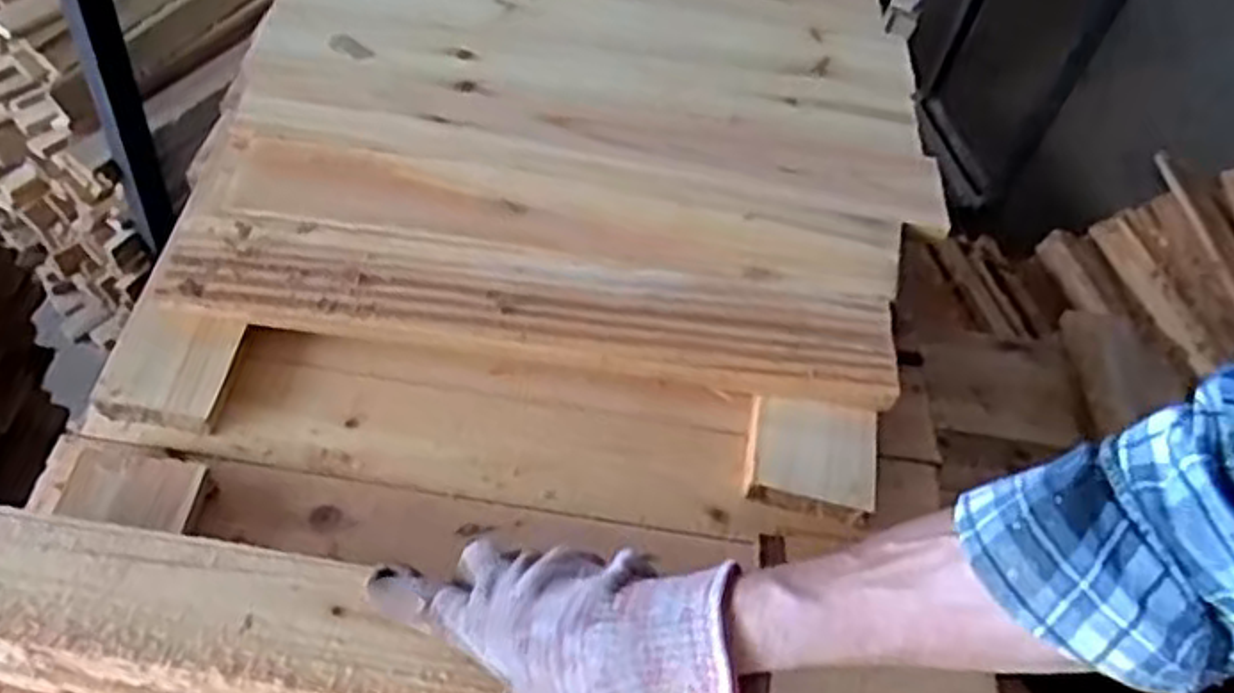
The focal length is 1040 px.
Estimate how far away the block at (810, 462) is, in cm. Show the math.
Endpoints: (743, 462), (877, 462)
Physical size ≈ 7.9 cm
Apparent size = 877 - 743 = 134 px
Depth = focal length · physical size / apparent size = 1040 · 7.9 / 134 = 61.3 cm
